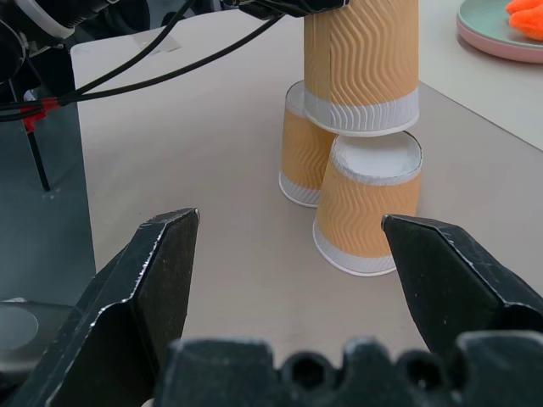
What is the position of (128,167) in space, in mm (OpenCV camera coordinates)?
(-137, -33, 332)

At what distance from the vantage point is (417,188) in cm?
19.8

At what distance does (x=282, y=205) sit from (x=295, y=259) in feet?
0.183

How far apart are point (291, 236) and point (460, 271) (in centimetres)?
19.5

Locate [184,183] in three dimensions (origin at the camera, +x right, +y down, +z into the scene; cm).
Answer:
(-7.6, -1.6, 31.1)

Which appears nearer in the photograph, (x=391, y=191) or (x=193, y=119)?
(x=391, y=191)

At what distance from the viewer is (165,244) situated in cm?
7.1

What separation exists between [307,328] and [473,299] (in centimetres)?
15.9

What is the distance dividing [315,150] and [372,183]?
0.227ft

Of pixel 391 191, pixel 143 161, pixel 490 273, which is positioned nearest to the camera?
pixel 490 273

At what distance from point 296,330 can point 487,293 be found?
0.535 feet

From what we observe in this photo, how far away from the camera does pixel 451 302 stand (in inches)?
2.69

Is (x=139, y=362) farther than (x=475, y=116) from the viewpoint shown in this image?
No

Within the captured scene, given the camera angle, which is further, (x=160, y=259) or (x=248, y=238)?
(x=248, y=238)

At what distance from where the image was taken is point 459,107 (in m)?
0.365

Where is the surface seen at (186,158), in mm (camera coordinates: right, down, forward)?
(-81, -42, 337)

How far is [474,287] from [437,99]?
1.229 ft

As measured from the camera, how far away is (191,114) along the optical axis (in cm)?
39.0

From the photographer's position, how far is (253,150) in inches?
13.32

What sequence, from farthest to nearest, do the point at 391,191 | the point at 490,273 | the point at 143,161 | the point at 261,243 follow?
the point at 143,161 → the point at 261,243 → the point at 391,191 → the point at 490,273

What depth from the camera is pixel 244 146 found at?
1.131ft

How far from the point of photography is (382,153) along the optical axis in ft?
0.629

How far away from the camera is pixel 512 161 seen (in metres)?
0.301
